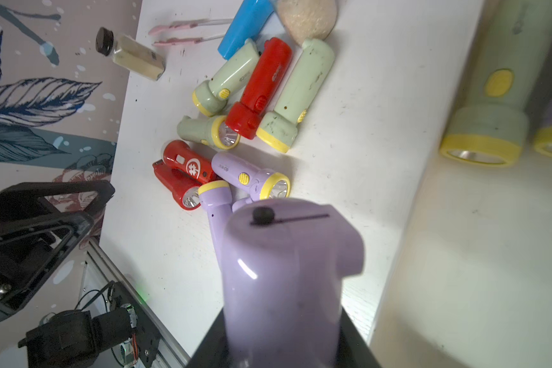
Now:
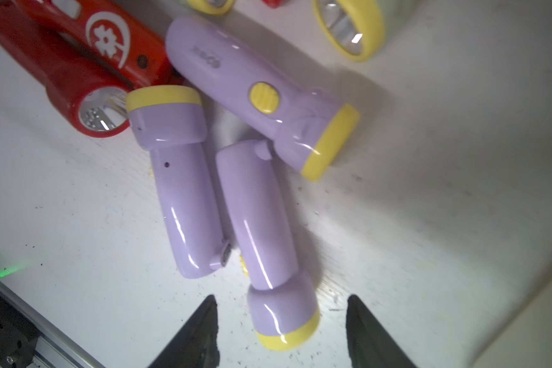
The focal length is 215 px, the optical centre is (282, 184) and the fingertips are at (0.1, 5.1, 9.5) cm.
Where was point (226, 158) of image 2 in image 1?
[234, 207]
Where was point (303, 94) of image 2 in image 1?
[257, 173]
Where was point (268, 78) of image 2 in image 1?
[245, 170]
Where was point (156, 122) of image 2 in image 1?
[207, 197]
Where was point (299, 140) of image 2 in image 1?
[255, 192]
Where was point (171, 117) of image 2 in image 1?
[213, 194]
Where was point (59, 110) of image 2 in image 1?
[176, 201]
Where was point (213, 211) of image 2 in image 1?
[234, 237]
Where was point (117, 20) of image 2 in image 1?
[196, 160]
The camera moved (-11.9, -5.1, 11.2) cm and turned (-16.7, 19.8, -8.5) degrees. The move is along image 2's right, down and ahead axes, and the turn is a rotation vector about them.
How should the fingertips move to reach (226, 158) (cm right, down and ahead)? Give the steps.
Match in image 1: (234, 207)
Lens distortion: small
Without the rotation = (234, 207) rotated by (16.7, -19.8, 8.5) degrees = (145, 127)
Shift in x = 145 - 226 = -81 px
Pixels from centre = 145 - 282 = -137 px
Depth = (focal length × move right - pixels from centre × move ahead) / shift = (215 × (-11.9) - (-137) × 11.2) / (-81) = (-2558.5 - (-1534.4)) / (-81) = -1024.1 / (-81) = 12.6 cm
Right of the camera = (x - centre x) × depth / focal length = (226 - 282) × 12.6 / 215 = -3.3 cm
Down from the camera = (y - centre y) × depth / focal length = (158 - 184) × 12.6 / 215 = -1.5 cm
Offset = (right, down, depth) - fingertips = (-3.3, -1.5, 12.6) - (0.1, 5.1, 9.5) = (-3.4, -6.6, 3.1) cm
Between the fingers? no
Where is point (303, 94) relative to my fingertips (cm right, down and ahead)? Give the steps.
Match in image 1: (257, 173)
Lens distortion: small
Without the rotation = (257, 173) rotated by (16.7, -19.8, 8.5) degrees = (178, 91)
Shift in x = 178 - 303 = -125 px
Pixels from centre = 178 - 282 = -104 px
Depth = (focal length × move right - pixels from centre × move ahead) / shift = (215 × (-11.9) - (-104) × 11.2) / (-125) = (-2558.5 - (-1164.8)) / (-125) = -1393.7 / (-125) = 11.1 cm
Right of the camera ≈ 1.1 cm
Down from the camera ≈ -4.4 cm
Offset = (right, down, depth) - fingertips = (1.1, -4.4, 11.1) - (0.1, 5.1, 9.5) = (1.0, -9.5, 1.6) cm
Between the fingers? no
